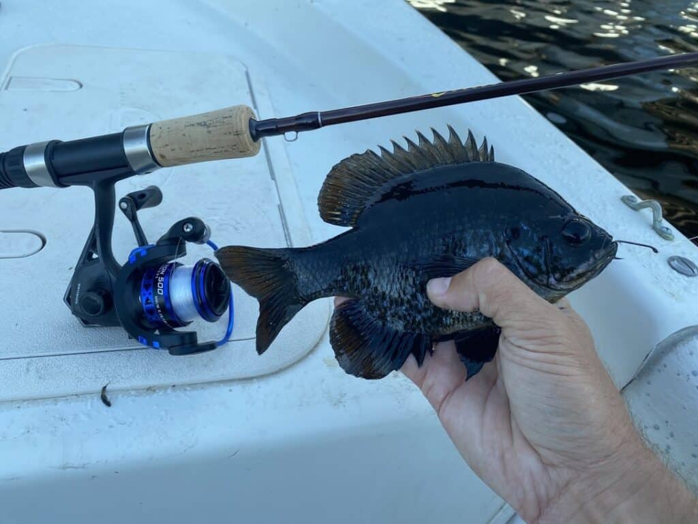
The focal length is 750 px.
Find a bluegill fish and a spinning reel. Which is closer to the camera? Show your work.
Bluegill fish: at (419, 246), depth ≈ 36.3 cm
Spinning reel: at (150, 281), depth ≈ 40.4 cm
Comparison: 36.3 < 40.4
Answer: bluegill fish
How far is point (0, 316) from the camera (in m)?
0.430
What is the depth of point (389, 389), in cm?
43.7
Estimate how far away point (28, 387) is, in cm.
39.7
